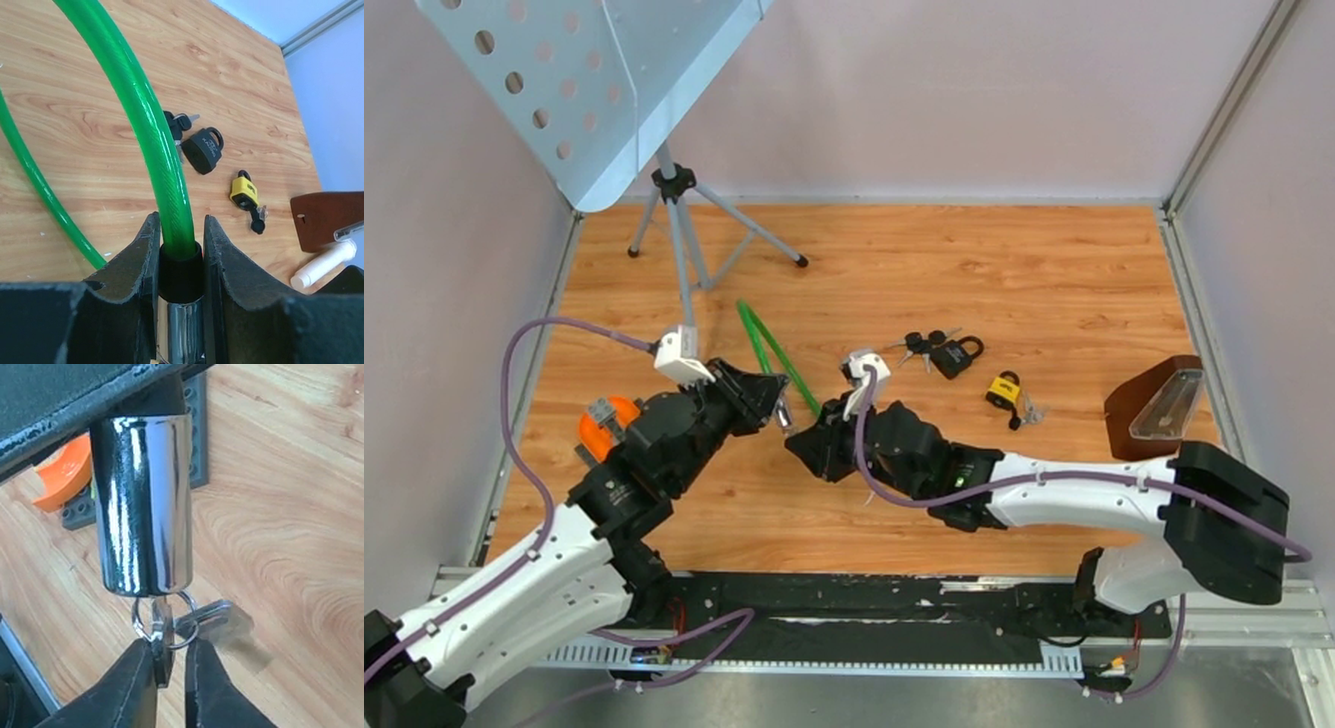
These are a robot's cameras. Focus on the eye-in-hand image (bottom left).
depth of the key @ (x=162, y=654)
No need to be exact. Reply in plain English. The key @ (x=162, y=654) sits about 13 centimetres away.
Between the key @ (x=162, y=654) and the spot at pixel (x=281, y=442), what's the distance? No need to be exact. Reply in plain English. About 25 centimetres, straight-line.
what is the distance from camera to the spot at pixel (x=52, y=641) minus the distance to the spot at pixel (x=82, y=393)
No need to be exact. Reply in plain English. 30 centimetres more distance.
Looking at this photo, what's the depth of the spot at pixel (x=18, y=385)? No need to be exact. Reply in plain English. Approximately 10 centimetres.
